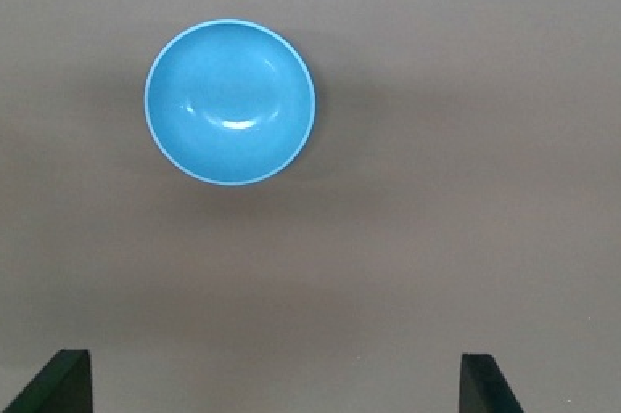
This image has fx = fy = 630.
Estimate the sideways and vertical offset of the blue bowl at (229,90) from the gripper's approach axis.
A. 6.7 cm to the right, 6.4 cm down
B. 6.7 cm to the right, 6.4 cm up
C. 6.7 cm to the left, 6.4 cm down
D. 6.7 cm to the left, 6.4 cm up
D.
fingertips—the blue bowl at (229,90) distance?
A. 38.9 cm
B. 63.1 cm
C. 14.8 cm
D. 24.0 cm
A.
